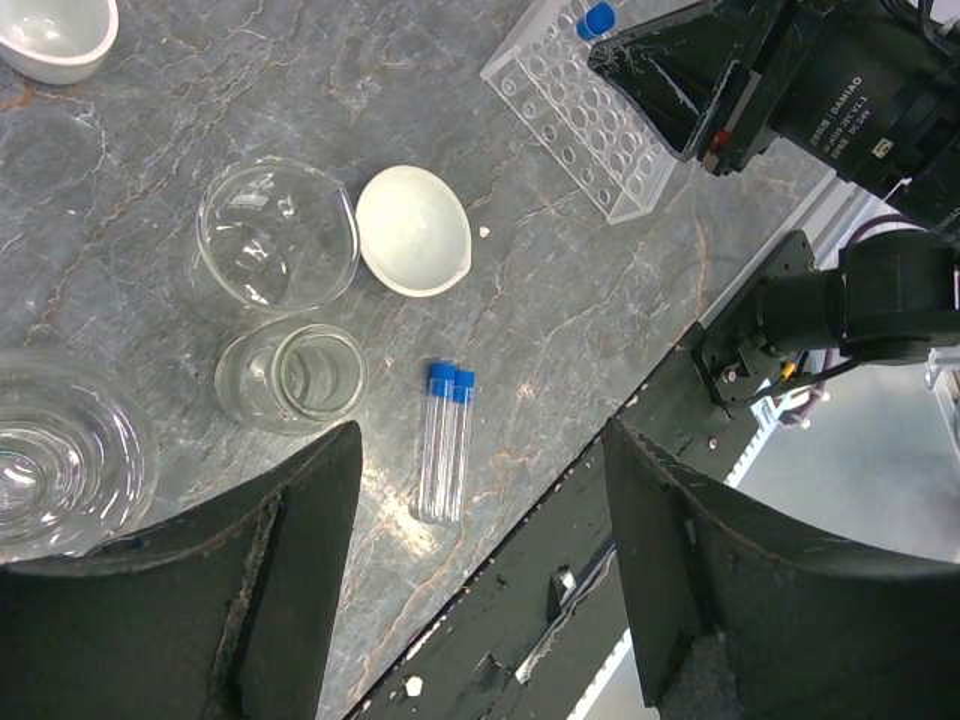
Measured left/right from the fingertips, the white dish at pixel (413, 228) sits 3.7 centimeters left.
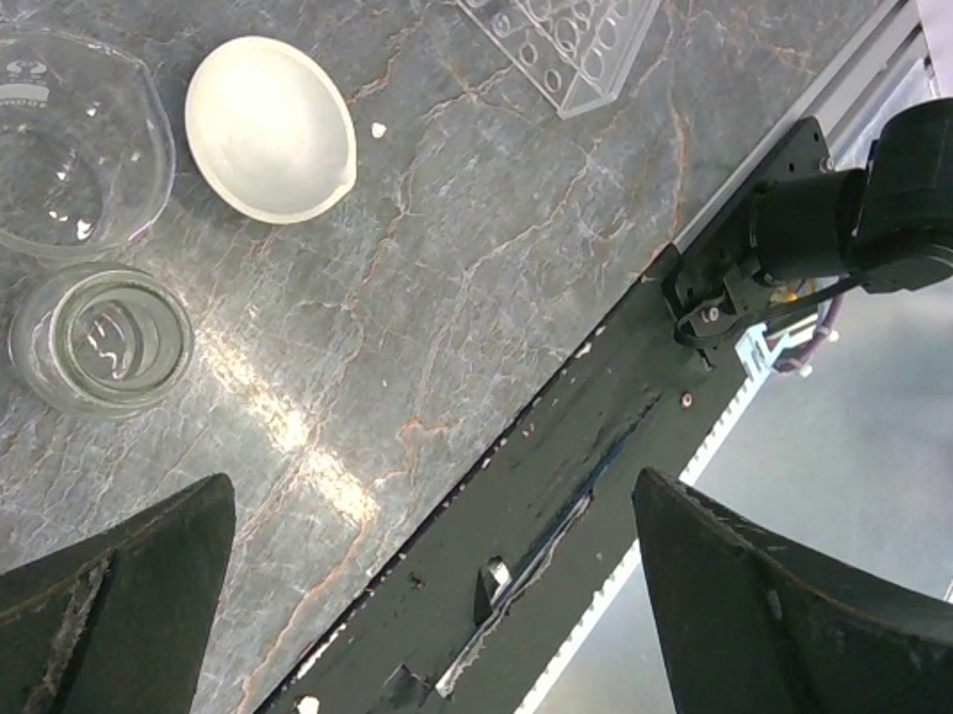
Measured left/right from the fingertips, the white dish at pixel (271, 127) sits 6.2 centimeters left.
